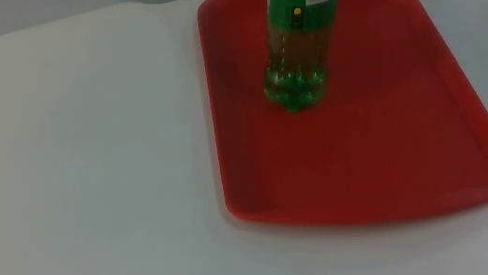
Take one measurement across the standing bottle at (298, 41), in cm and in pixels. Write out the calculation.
Actual size ≈ 5.5 cm
Edge pixels: (268, 40), (328, 42)
Apparent size = √((328 − 268)² + (42 − 40)²) = 60 px
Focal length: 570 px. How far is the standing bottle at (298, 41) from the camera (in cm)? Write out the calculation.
Distance = focal length × actual size ÷ apparent size = 570 × 5.5 ÷ 60 = 52.2 cm
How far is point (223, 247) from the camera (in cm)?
48.3
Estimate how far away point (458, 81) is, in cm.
58.5
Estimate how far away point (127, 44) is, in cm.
67.9
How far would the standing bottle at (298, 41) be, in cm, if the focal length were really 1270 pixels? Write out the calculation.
Distance = focal length × actual size ÷ apparent size = 1270 × 5.5 ÷ 60 = 116.4 cm
